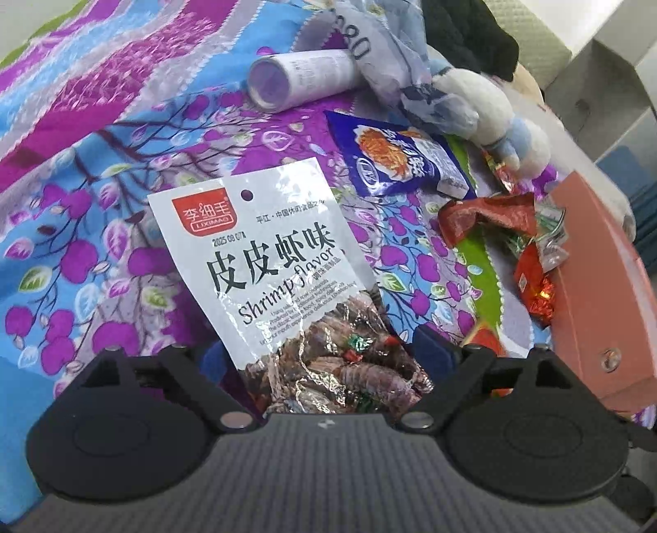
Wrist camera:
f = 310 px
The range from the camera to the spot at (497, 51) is 0.644 meters.
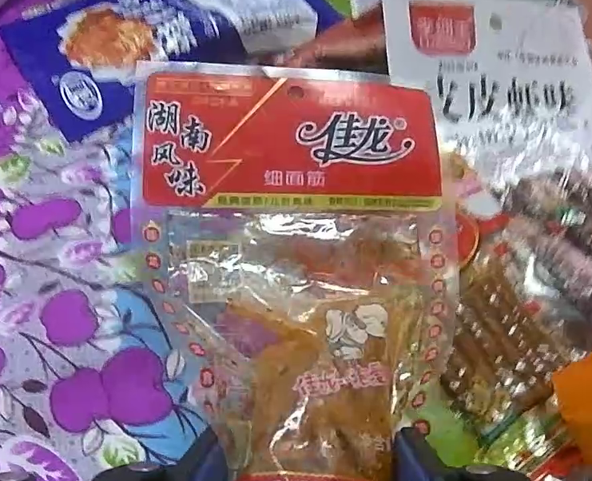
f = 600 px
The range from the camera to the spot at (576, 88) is 0.284 meters.
